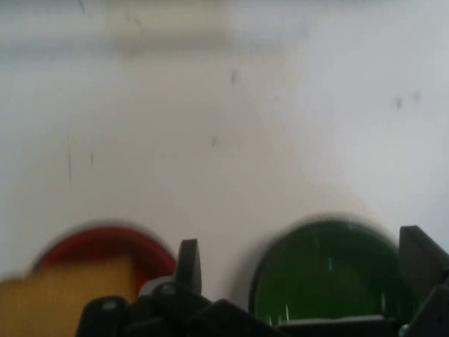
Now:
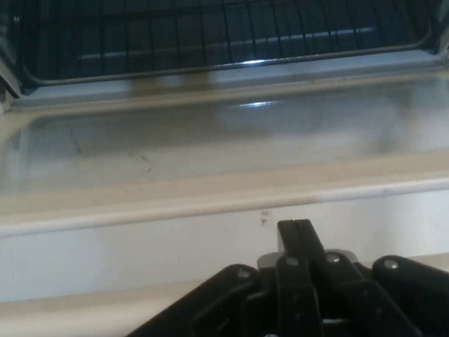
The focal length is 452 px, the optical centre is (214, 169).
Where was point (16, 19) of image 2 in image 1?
out of view
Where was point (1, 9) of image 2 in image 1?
out of view
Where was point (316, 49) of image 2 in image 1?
out of view
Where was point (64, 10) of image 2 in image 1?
out of view
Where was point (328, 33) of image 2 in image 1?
out of view
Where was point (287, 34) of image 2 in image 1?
out of view
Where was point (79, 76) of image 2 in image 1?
out of view
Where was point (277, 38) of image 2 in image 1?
out of view
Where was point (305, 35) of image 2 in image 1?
out of view
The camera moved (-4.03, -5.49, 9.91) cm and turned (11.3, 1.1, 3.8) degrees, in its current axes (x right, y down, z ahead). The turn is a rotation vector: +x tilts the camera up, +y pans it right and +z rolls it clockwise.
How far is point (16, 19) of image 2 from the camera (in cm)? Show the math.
In image 1: out of view, so can't triangulate
Depth ≈ 39.8 cm
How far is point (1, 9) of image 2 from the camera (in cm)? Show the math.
In image 1: out of view, so can't triangulate
Depth ≈ 37.3 cm
